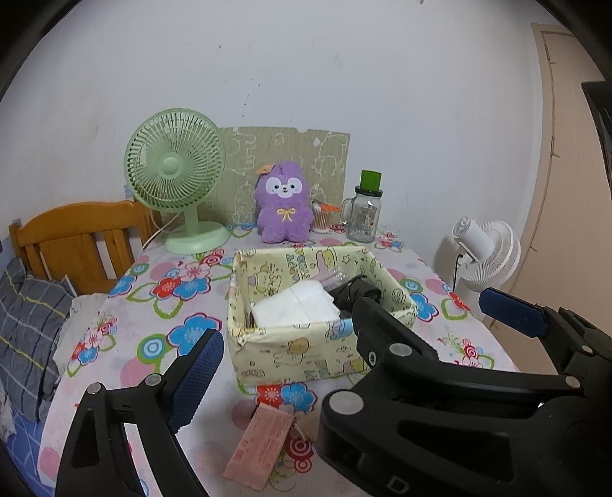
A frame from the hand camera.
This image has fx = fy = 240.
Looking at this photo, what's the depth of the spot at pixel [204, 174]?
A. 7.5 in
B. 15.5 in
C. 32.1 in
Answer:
B. 15.5 in
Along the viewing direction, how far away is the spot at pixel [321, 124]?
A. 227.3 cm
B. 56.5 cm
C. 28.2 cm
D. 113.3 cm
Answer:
B. 56.5 cm
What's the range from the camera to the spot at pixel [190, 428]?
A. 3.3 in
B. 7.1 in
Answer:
B. 7.1 in
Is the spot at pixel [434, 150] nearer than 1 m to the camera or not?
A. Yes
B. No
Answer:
A. Yes
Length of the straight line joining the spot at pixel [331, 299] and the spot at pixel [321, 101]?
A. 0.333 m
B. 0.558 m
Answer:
B. 0.558 m
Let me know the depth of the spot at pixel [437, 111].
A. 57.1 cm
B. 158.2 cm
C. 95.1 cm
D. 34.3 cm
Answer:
A. 57.1 cm
